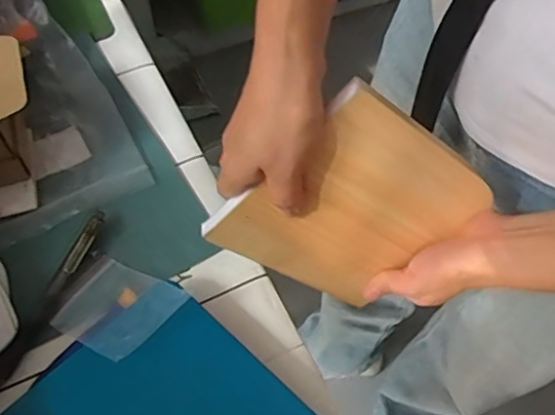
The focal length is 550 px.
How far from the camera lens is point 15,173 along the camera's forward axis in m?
0.419

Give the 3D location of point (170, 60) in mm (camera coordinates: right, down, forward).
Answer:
(-287, -393, 1496)

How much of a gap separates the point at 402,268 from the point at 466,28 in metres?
0.175

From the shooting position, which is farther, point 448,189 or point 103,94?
point 103,94

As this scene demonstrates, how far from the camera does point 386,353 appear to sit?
106.0cm

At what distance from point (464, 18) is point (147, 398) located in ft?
0.958

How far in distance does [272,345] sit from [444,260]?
0.414 ft

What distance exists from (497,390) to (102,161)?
1.427 ft

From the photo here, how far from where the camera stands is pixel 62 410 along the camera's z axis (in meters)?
0.314

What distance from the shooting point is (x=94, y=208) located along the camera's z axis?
16.26 inches

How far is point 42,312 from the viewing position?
370mm

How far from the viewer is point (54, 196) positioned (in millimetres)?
421

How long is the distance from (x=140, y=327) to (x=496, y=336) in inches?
13.42

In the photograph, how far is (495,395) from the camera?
561 millimetres

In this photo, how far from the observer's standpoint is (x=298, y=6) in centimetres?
27.1

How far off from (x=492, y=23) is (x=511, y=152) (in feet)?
0.265

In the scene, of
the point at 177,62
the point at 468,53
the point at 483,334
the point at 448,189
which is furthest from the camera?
the point at 177,62

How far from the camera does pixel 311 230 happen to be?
1.237 feet

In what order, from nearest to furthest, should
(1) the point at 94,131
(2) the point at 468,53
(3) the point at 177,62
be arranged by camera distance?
1. (2) the point at 468,53
2. (1) the point at 94,131
3. (3) the point at 177,62

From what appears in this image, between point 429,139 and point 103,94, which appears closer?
point 429,139

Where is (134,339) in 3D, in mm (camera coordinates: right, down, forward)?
(-83, 77, 322)

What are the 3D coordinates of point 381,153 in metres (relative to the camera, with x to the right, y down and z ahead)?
(0.064, -0.033, 0.338)

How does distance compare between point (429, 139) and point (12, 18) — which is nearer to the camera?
point (429, 139)
